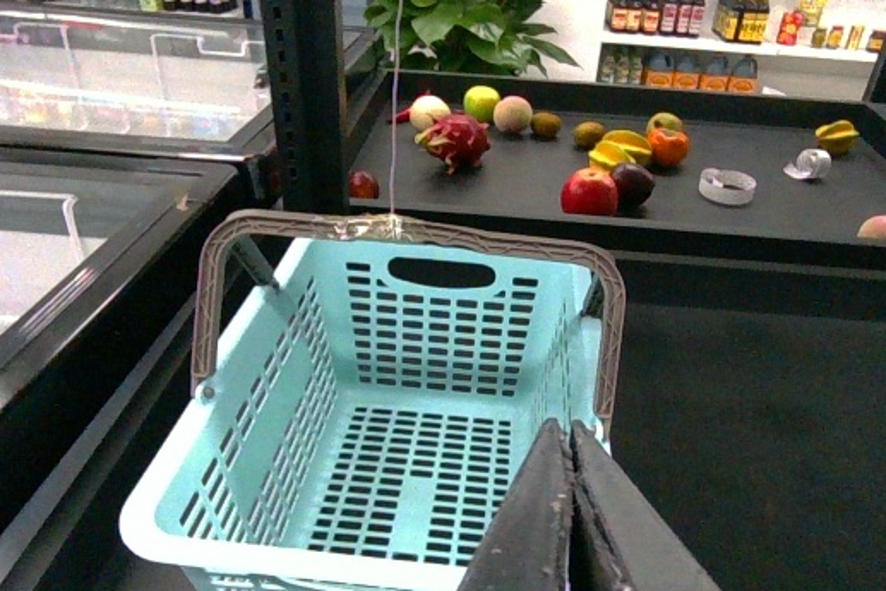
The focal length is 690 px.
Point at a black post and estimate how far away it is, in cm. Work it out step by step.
Pixel: (295, 45)
Opposite edges: (265, 52), (341, 49)
Size in the image = √((341 − 265)² + (52 − 49)²) = 76 px
True size ≈ 9.3 cm
Distance = focal length × true size ÷ size in the image = 690 × 9.3 ÷ 76 = 84.4 cm
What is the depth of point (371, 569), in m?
0.363
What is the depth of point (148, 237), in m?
0.730
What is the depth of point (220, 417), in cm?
48.2
